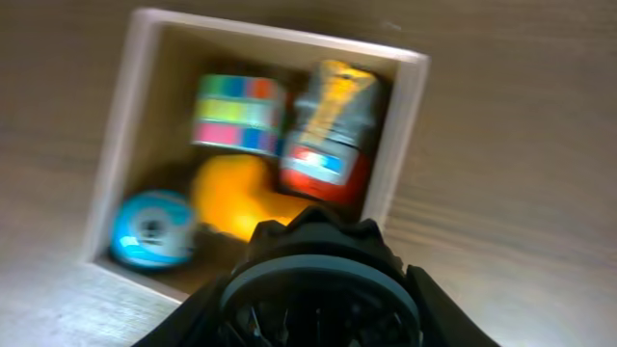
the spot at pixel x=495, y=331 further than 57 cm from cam nope
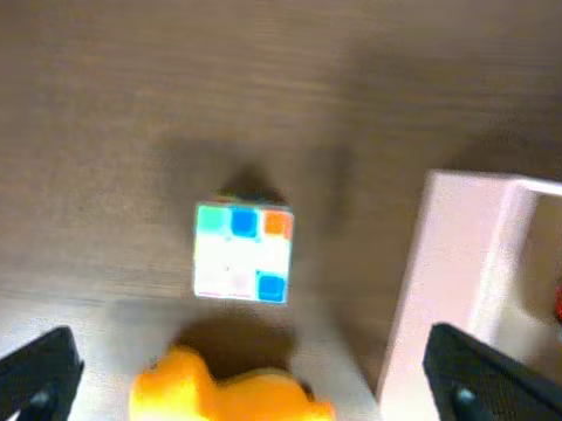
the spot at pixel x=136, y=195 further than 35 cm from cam nope
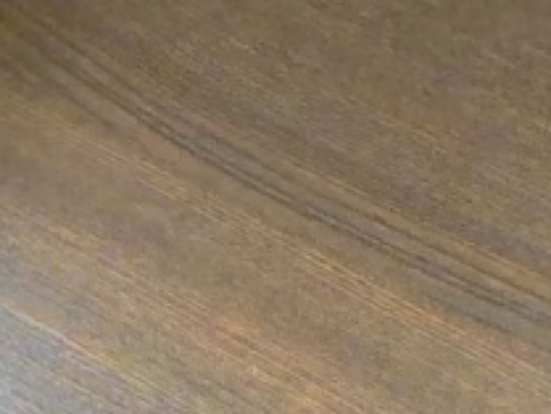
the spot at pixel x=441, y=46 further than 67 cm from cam nope
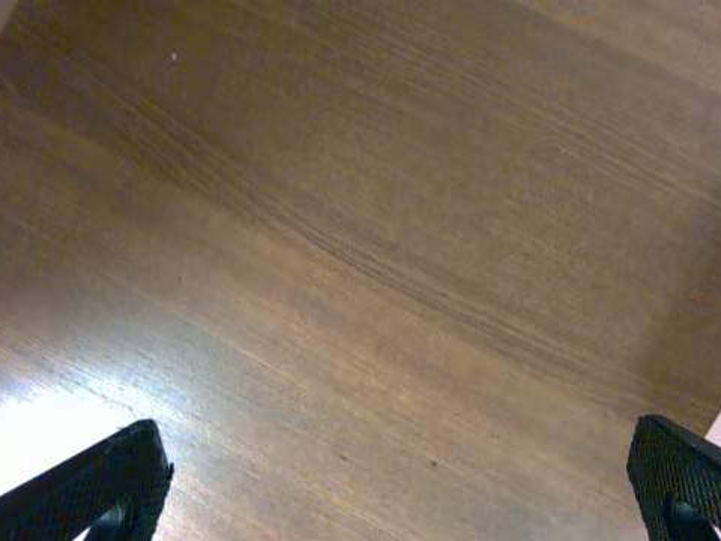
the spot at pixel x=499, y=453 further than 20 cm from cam yep
